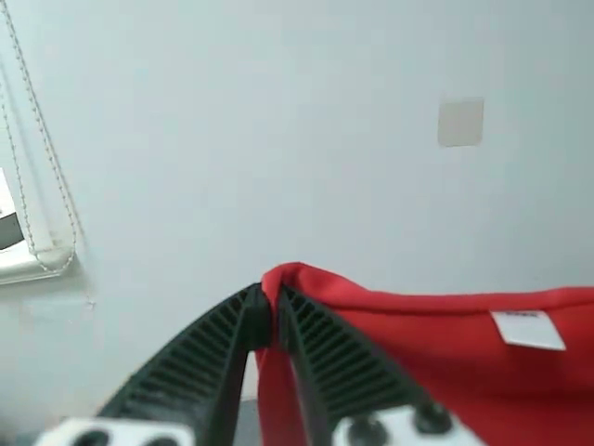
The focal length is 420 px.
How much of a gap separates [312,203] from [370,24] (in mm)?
243

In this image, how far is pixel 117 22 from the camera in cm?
53.5

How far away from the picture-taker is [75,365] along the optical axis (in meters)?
0.669

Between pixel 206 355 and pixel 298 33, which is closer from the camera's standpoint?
pixel 206 355

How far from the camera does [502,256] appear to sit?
59.1 centimetres

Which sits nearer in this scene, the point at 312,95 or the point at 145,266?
the point at 312,95

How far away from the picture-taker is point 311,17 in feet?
1.749

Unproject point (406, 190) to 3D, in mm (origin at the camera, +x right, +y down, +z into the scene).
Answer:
(153, -46, 581)

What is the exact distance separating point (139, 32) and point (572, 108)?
56.7cm

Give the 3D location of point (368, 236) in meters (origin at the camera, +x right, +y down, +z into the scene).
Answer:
(0.105, 0.017, 0.598)

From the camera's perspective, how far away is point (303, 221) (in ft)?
1.955

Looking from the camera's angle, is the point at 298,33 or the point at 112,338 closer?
the point at 298,33

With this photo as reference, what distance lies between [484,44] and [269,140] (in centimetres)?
30.3

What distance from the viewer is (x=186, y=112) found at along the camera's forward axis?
0.561 meters

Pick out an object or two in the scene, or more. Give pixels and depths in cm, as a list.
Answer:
- small square plate (462,123): 56.0 cm

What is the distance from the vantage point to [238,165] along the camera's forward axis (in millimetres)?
579

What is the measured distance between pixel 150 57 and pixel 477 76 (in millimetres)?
424

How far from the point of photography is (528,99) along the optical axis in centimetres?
54.8
